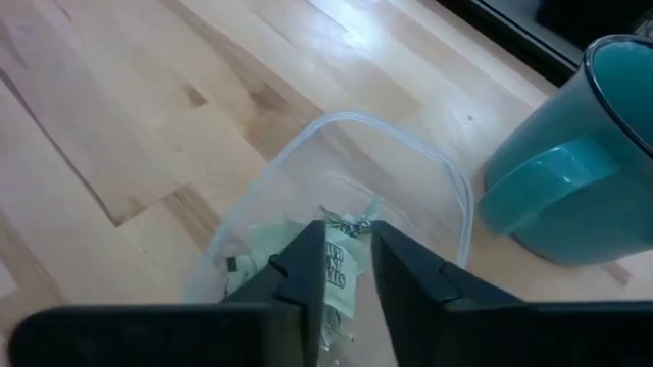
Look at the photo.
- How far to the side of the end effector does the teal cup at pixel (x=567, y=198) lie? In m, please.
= right 0.110
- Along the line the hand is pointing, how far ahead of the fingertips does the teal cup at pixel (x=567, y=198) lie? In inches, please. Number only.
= 2.2
